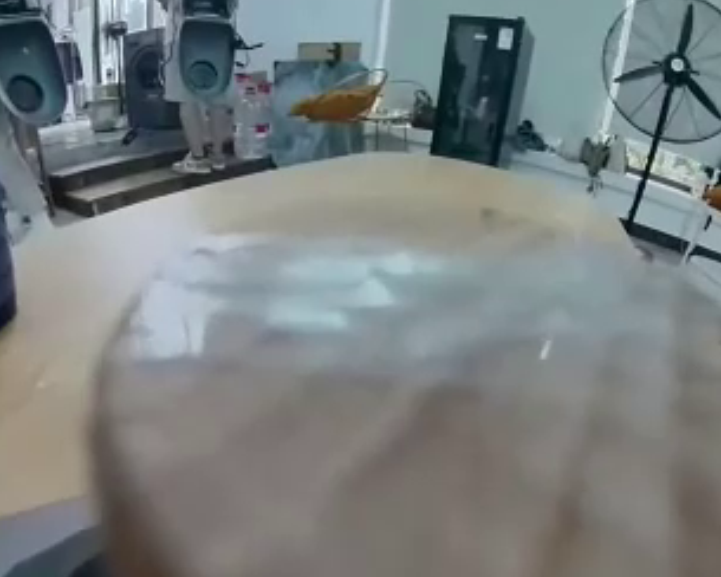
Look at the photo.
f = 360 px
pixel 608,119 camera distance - 2084 mm.
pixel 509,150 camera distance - 2023 mm.
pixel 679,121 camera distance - 1480 mm.
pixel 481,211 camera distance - 414 mm.
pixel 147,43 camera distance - 2412 mm.
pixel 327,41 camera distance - 2652 mm.
